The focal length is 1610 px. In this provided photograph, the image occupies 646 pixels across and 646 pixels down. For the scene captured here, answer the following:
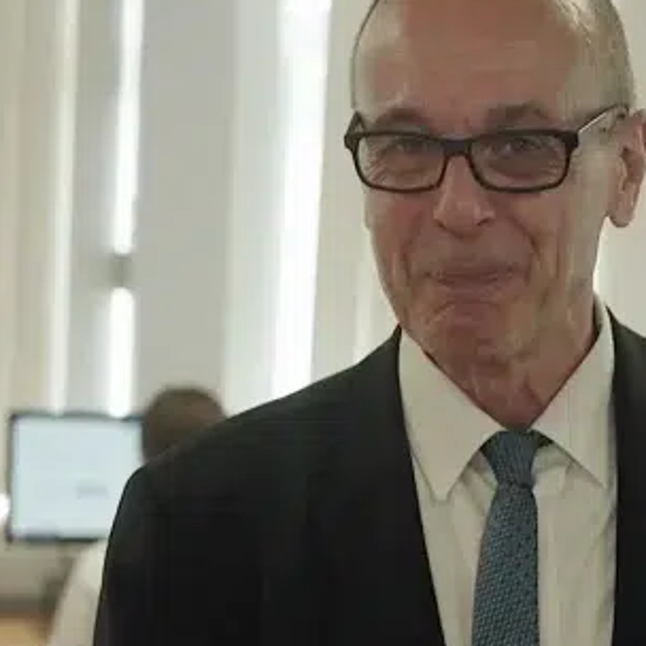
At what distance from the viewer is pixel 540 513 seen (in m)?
1.04

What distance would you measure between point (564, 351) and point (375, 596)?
22cm

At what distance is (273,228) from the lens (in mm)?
4342

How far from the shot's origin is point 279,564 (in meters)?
1.00

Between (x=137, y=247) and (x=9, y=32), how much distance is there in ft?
2.13

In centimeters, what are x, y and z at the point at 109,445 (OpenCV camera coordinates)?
(-53, 30, 398)

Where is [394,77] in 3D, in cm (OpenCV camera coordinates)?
(4, -15, 101)

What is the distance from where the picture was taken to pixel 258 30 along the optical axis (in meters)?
4.29

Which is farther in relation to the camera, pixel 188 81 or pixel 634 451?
pixel 188 81

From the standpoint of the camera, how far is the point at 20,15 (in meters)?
4.23

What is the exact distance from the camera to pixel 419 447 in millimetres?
1064

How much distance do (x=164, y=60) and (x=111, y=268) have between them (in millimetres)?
560

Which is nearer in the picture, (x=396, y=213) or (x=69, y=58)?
(x=396, y=213)

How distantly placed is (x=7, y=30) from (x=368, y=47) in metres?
3.34

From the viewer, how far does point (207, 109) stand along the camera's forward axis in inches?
166

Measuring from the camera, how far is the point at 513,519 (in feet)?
3.38

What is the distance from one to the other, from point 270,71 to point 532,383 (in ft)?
10.9

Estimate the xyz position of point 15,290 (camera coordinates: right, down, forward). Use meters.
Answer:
(-0.81, -0.09, 4.22)

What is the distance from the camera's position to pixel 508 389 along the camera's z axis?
1067mm

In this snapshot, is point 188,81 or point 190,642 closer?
point 190,642

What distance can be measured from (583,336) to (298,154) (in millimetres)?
3316
